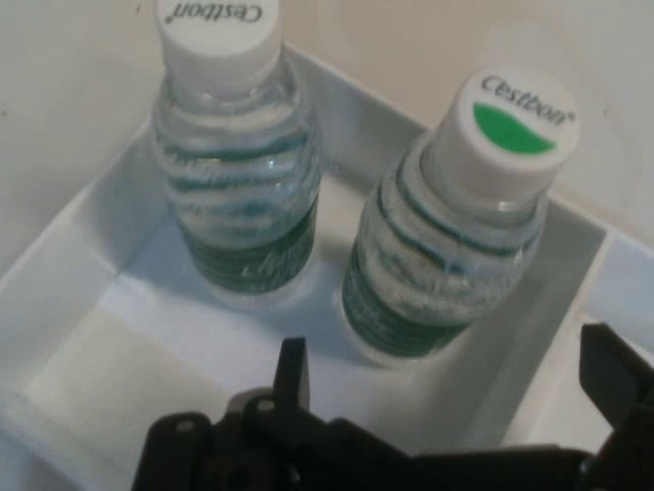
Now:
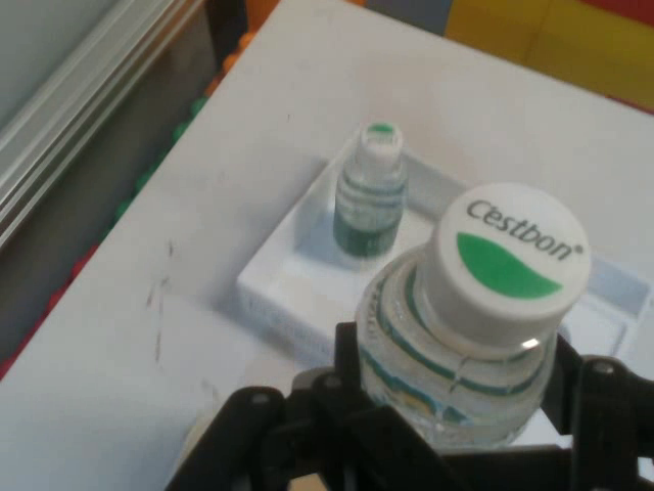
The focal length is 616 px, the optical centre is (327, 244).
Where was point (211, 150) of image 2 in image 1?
out of view
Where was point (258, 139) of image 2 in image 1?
[71, 61]
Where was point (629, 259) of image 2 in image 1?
out of view
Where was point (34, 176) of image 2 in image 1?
out of view
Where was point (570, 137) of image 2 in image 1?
[617, 64]
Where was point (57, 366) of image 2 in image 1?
out of view
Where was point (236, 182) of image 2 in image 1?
[23, 139]
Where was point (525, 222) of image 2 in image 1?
moved
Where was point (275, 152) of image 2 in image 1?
[101, 85]
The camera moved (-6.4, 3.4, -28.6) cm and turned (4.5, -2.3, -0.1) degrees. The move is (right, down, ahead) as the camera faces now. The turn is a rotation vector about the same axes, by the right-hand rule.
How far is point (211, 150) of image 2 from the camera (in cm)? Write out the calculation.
Same point in image 1: out of view, so can't triangulate
Depth by eye ≈ 67.3 cm
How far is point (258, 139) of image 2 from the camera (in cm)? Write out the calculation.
Same point in image 1: (71, 61)
Lens distortion: small
Corrected for the turn = (71, 61) rotated by (-4.5, 2.3, 0.1) degrees = (104, 115)
Shift in x = 104 − 258 = -154 px
Pixels from centre = 104 − 327 = -223 px
Depth = (focal length × move right − pixels from centre × move ahead) / shift = (616 × (-6.4) − (-223) × (-28.6)) / (-154) = (-3942.4 − 6377.8) / (-154) = -10320.2 / (-154) = 67.0 cm
